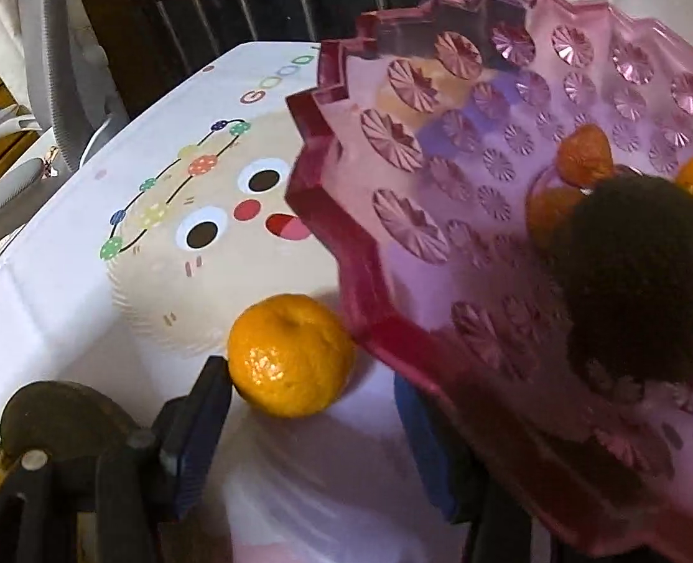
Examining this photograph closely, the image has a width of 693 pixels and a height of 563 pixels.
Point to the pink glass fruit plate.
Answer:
(435, 234)

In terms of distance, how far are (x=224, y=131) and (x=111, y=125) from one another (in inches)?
12.06

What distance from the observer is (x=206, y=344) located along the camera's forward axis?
0.148 meters

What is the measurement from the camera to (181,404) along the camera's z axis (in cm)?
8.9

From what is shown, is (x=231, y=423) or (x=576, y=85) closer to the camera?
(x=231, y=423)

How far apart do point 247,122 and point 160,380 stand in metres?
0.179

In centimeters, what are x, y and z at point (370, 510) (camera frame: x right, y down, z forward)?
(0.9, 7.4, 10.7)

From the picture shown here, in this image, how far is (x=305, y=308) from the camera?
0.376 feet

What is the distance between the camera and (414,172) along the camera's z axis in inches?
5.15

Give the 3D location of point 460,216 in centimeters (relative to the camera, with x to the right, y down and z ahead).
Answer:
(4.2, -2.4, 13.4)

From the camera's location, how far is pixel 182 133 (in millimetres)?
246

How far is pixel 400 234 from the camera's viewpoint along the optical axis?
0.318ft

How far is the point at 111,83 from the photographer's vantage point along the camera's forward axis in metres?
0.461

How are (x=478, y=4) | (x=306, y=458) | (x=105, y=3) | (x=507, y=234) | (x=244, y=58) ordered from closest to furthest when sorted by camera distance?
(x=306, y=458)
(x=507, y=234)
(x=478, y=4)
(x=244, y=58)
(x=105, y=3)

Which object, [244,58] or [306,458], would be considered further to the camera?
[244,58]

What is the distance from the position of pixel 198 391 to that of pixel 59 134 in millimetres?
448

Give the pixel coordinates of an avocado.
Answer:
(651, 279)

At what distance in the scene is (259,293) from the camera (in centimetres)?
15.9

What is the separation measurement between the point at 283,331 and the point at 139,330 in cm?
9.2
